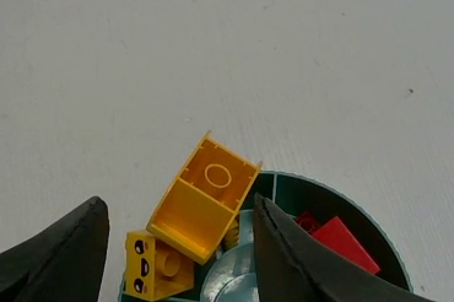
left/right shift for the round teal plastic dish at pixel (296, 194) (centimetres; count right as positive) = 5.9
fingers to the round teal plastic dish at pixel (296, 194) forward along the gripper's pointing direction (centimetres) = 7.0
